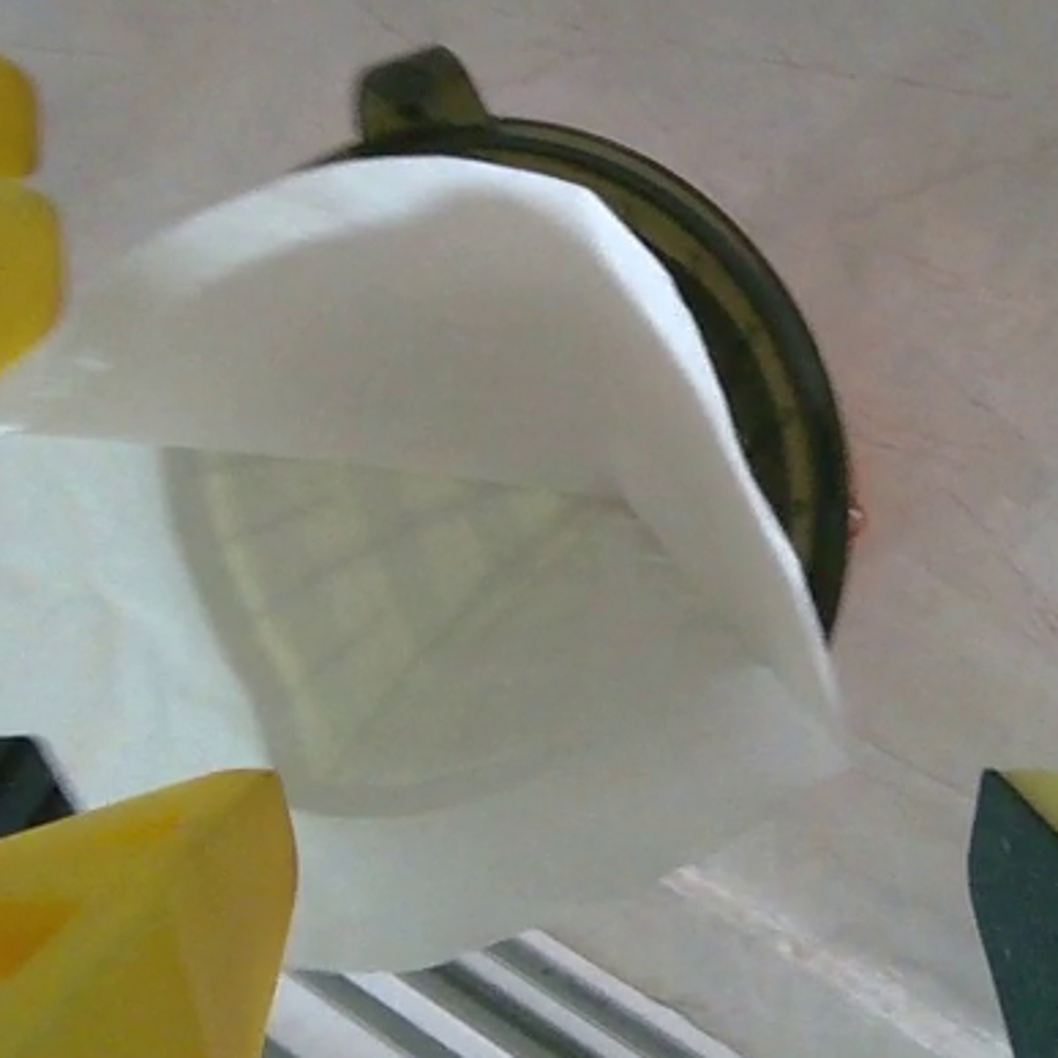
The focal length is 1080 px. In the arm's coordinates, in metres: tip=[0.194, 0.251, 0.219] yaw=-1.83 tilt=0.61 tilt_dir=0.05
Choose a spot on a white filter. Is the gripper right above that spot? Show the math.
White filter: pixel (372, 505)
Going straight down, the gripper lands at: (712, 731)
Offset right in the image ≈ -0.053 m
Offset up in the image ≈ 0.032 m
Image right, in the arm's axes = (cos(yaw), sin(yaw)) = (cos(-1.83), sin(-1.83)) = (-0.256, -0.967)
Image up, in the arm's axes = (-sin(yaw), cos(yaw)) = (0.967, -0.256)
Move = offset right * image right + offset up * image up = -0.053 * (-0.256, -0.967) + 0.032 * (0.967, -0.256) = (0.045, 0.043) m
Goal = tip + move = (0.194, 0.251) + (0.045, 0.043) = (0.239, 0.294) m
Distance to move = sqrt(0.045^2 + 0.043^2) = 0.062 m
Lined up (within 0.02 m)? 0.062 >= 0.02, so no
